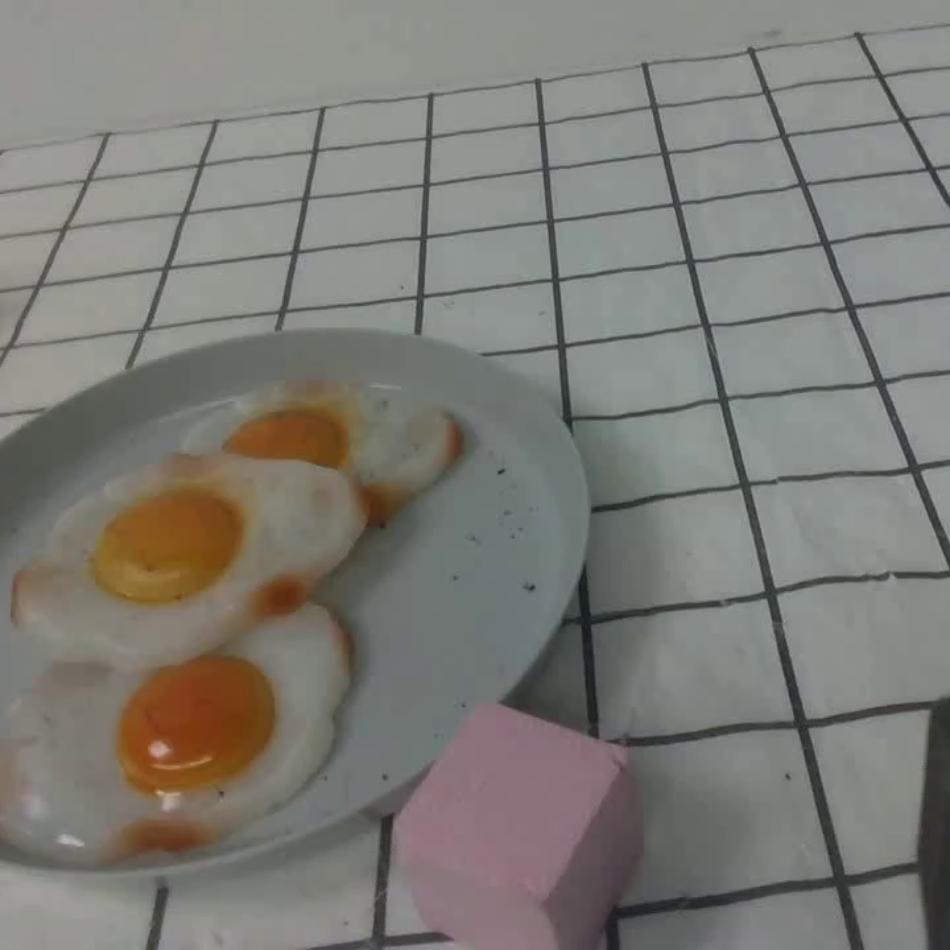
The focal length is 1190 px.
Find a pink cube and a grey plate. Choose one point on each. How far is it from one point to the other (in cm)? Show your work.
Pink cube: pixel (517, 825), depth ≈ 22.7 cm
Grey plate: pixel (469, 553), depth ≈ 32.6 cm
Difference across the image ≈ 5.2 cm
Depth difference = 32.6 - 22.7 = 9.9 cm
Distance = sqrt(difference across the image^2 + depth difference^2) = sqrt(5.2^2 + 9.9^2) = 11.2 cm
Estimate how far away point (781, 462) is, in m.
0.346
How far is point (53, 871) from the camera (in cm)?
25.3
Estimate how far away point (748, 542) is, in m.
0.324
